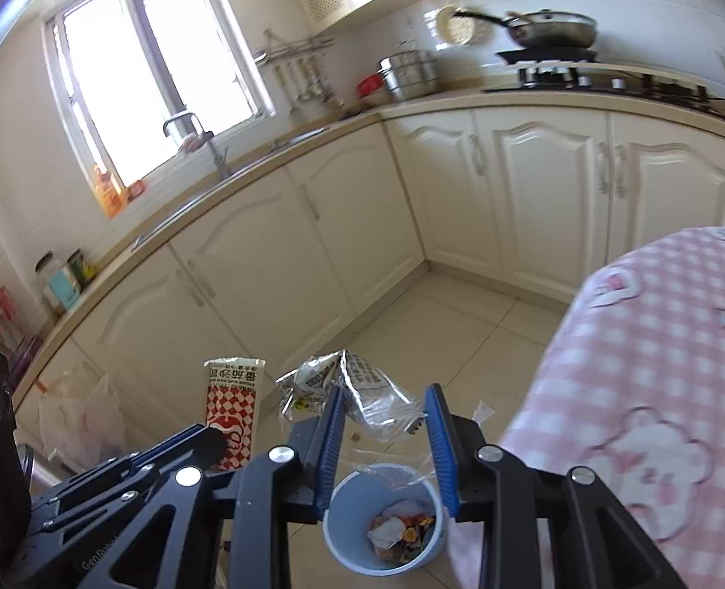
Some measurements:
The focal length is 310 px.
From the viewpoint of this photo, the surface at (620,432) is 0.110 metres away.
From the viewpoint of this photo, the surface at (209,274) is 0.880 metres away.
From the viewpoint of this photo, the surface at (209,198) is 0.812 metres away.
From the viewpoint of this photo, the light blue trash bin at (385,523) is 0.641 metres away.
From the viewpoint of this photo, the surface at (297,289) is 1.096 metres away.
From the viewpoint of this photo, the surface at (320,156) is 0.990 metres away.
